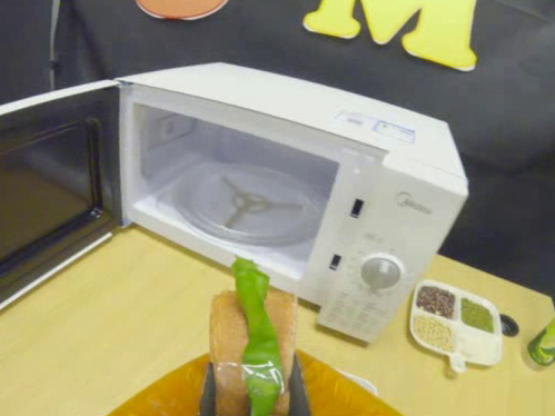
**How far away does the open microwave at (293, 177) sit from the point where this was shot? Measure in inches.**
25.7in.

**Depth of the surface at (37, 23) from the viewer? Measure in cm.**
62.2cm.

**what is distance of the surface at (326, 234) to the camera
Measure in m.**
0.382m.

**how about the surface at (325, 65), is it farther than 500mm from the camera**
Yes.

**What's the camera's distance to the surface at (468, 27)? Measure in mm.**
544mm.

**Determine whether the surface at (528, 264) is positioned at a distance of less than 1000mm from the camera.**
Yes.

